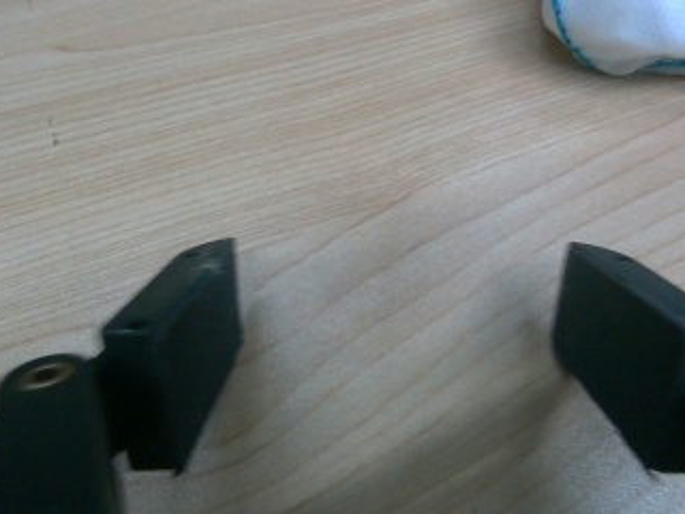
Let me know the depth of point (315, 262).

Approx. 11.4 centimeters

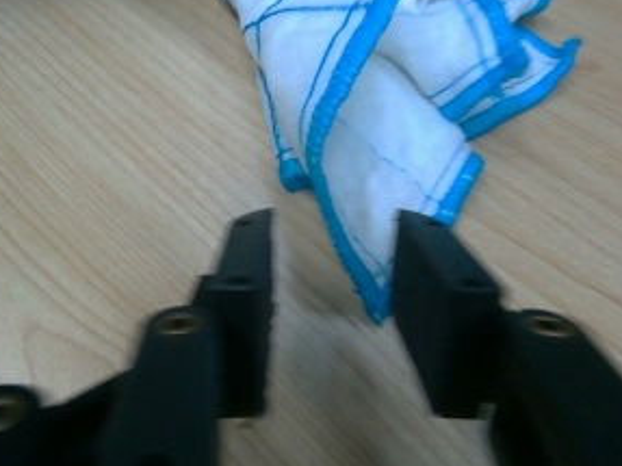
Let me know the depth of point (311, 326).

Approx. 12.9 centimeters

